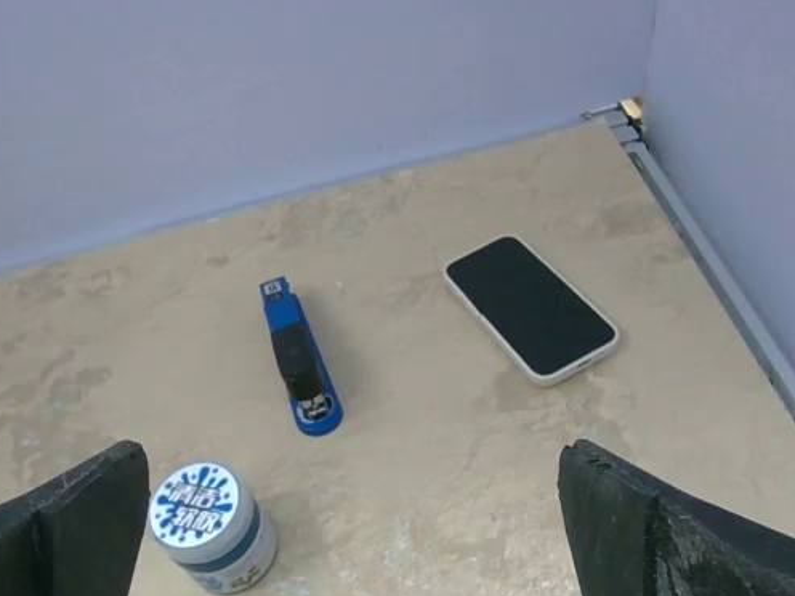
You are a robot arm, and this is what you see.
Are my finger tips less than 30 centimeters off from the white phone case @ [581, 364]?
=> no
